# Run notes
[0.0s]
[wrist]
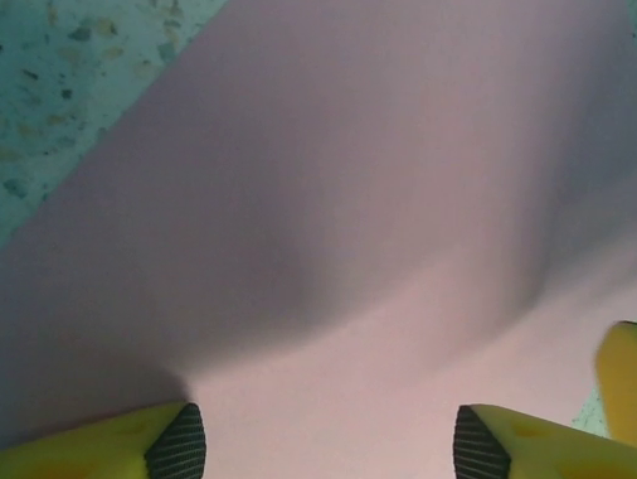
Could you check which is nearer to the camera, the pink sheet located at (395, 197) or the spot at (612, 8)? The pink sheet located at (395, 197).
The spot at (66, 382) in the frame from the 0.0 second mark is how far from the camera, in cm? Approximately 7.8 cm.
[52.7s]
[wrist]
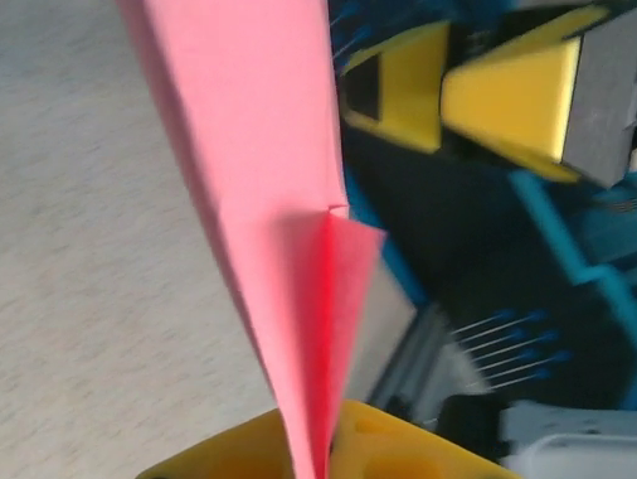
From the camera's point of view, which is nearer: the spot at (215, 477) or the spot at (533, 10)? The spot at (215, 477).
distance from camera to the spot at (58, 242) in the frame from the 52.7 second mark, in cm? Approximately 35.8 cm.
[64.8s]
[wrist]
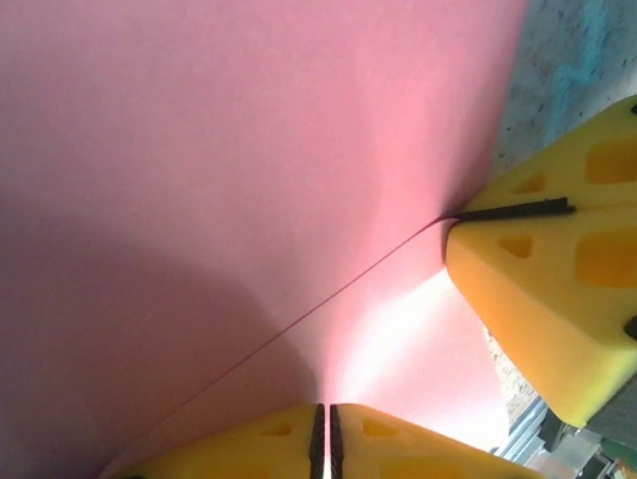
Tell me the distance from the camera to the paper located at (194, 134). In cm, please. Approximately 4.9 cm.
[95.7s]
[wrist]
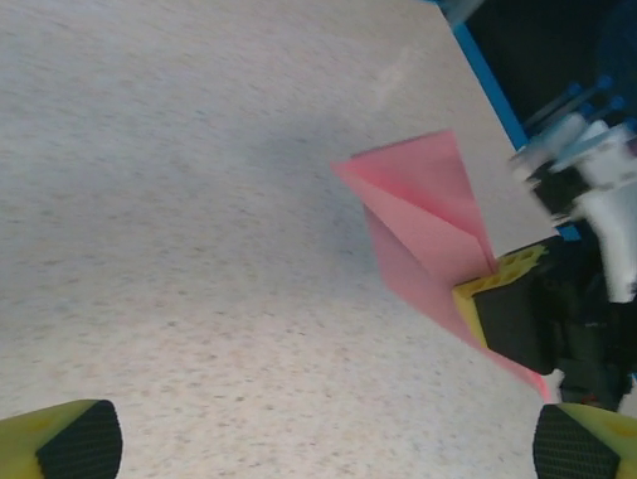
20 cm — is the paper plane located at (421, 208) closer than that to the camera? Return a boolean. False
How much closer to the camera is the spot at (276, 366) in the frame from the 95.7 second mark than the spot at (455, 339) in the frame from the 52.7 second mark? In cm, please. 37.7 cm.
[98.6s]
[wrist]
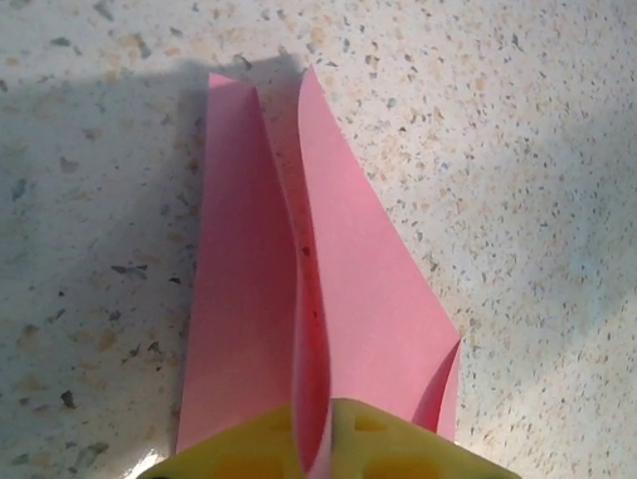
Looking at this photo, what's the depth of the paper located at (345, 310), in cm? Approximately 12.9 cm.
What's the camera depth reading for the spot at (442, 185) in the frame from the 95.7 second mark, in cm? Approximately 28.3 cm.
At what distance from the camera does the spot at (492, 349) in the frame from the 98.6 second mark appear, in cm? Approximately 17.1 cm.
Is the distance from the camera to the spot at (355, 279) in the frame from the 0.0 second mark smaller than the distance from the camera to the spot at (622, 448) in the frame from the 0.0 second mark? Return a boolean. False
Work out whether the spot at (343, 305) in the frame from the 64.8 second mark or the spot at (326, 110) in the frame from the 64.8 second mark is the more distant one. The spot at (343, 305) in the frame from the 64.8 second mark.
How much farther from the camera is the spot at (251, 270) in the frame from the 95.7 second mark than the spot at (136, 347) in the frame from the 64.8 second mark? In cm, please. 35.6 cm.
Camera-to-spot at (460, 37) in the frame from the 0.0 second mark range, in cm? Approximately 10.6 cm.
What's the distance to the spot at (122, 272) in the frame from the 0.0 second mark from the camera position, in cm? Approximately 7.9 cm.
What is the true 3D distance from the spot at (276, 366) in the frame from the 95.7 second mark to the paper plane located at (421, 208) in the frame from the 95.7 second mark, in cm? Approximately 18.0 cm.
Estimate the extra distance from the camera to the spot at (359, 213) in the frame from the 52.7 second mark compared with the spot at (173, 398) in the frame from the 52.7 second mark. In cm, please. Approximately 37.2 cm.
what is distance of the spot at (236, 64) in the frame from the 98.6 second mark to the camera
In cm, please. Approximately 10.8 cm.
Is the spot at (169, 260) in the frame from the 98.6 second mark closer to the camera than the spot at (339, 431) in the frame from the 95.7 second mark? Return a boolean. True
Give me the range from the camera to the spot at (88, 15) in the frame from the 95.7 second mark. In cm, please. Approximately 44.4 cm.
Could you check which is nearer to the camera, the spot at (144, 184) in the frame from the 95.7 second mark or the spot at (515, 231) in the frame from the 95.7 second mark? The spot at (144, 184) in the frame from the 95.7 second mark.
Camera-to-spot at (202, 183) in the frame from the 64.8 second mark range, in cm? Approximately 5.3 cm.
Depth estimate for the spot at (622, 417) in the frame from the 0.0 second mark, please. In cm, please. Approximately 12.0 cm.
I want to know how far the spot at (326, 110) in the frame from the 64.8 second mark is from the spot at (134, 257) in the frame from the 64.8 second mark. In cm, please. Approximately 2.8 cm.
